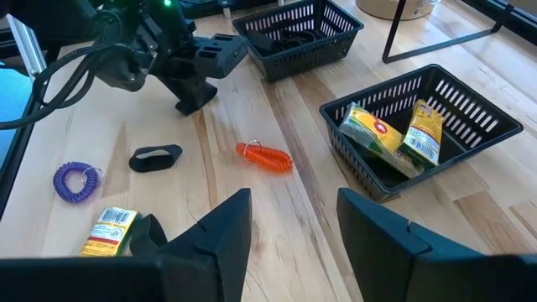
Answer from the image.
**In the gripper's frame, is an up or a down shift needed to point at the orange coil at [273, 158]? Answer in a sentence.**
To aim directly at the orange coil at [273, 158], the end effector must shift, in its own frame, down.

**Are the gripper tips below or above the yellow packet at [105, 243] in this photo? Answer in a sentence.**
In the photo, the gripper tips are above the yellow packet at [105, 243].

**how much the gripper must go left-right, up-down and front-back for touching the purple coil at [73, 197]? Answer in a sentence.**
The purple coil at [73, 197] is 22.5 centimetres left, 9.2 centimetres down and 15.5 centimetres forward.

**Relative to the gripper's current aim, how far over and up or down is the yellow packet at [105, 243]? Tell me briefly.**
Just 16.4 centimetres left and 11.0 centimetres down.

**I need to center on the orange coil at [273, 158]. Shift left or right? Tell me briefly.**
Left!

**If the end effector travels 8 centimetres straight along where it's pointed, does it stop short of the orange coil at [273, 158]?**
yes

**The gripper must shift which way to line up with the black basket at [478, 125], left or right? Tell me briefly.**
Right, that's it.

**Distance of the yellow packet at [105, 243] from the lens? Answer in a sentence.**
The camera is 24.5 centimetres from the yellow packet at [105, 243].

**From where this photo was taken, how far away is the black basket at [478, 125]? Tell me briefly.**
Close to 28.0 centimetres.

